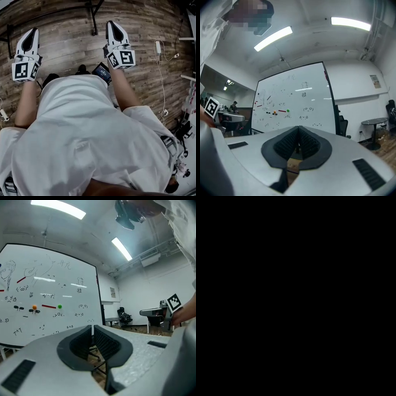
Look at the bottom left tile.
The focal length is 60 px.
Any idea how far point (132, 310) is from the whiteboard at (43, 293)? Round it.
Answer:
3.7 metres
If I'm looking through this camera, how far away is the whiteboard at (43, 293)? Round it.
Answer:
0.3 metres
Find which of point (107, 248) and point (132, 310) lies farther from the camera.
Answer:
point (132, 310)
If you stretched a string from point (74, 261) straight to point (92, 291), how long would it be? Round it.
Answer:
0.4 metres
